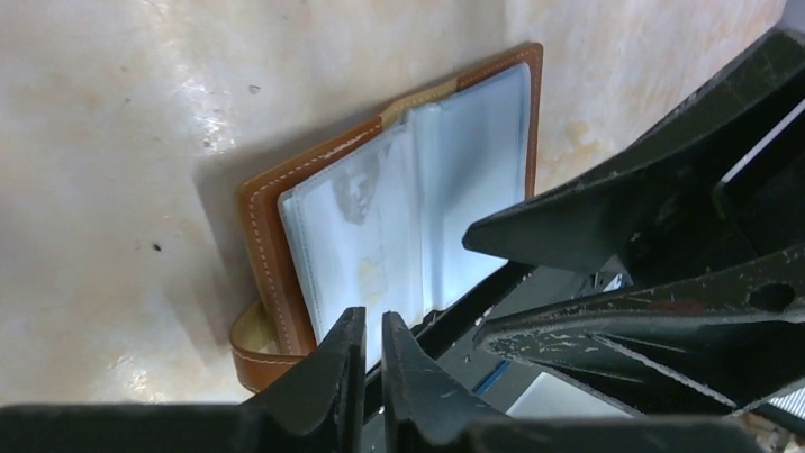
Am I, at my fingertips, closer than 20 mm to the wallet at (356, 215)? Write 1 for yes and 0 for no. 0
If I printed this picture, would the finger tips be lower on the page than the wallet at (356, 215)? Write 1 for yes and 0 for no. 1
